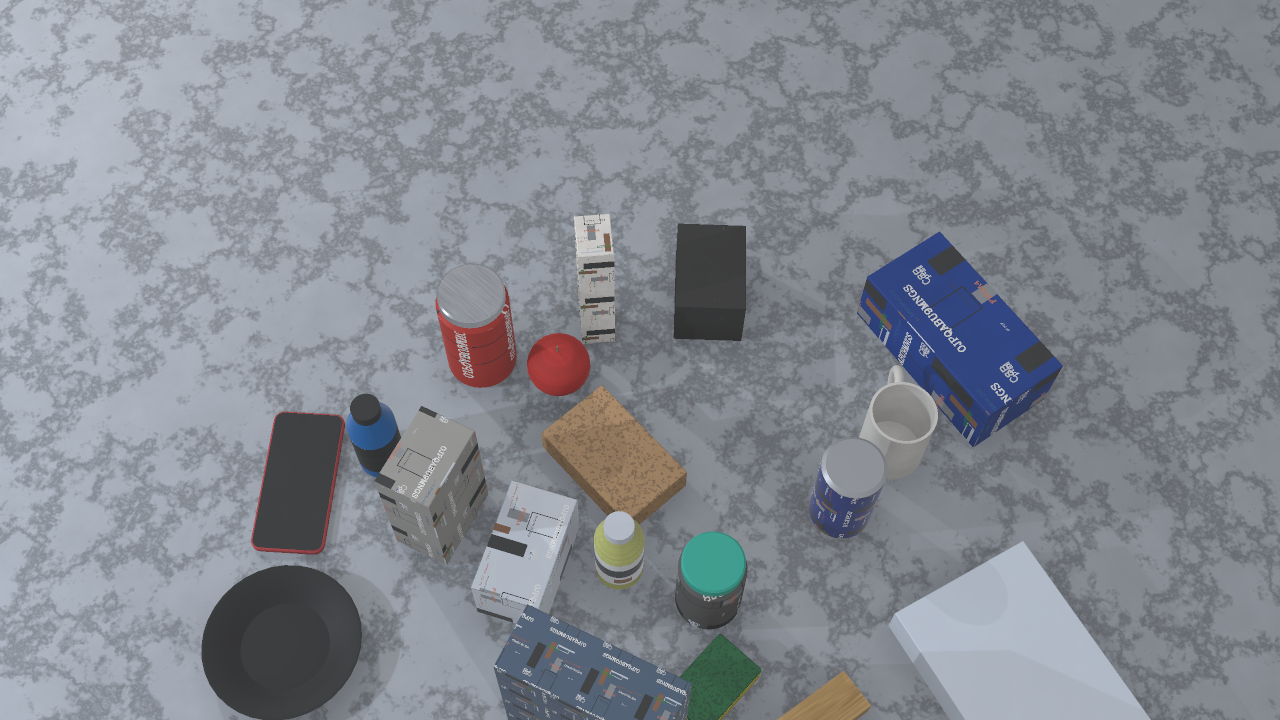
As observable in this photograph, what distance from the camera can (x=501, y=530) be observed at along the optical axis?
4.934 ft

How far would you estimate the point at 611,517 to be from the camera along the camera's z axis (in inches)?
57.82

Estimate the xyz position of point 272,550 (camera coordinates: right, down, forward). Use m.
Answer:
(-0.383, 0.198, 1.568)

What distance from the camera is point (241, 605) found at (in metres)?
1.53

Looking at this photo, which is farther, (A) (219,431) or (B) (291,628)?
(A) (219,431)

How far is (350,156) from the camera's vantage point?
5.913 feet

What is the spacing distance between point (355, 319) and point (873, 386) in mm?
586

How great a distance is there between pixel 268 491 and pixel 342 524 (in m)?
0.09

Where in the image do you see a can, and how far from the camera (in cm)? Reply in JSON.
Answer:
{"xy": [847, 487], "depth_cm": 148.2}

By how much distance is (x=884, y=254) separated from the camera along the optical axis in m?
1.75

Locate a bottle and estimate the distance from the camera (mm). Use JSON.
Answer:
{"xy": [619, 551], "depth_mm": 1477}

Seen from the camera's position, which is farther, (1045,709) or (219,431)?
(219,431)

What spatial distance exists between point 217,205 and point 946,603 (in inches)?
37.22

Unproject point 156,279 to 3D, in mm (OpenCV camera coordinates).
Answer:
(-553, -92, 1722)

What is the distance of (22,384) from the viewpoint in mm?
1660

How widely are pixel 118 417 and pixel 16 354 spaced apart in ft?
0.48

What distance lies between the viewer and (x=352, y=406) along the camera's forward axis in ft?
4.97

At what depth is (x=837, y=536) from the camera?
1.58 meters

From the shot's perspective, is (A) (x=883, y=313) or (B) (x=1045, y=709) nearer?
(B) (x=1045, y=709)
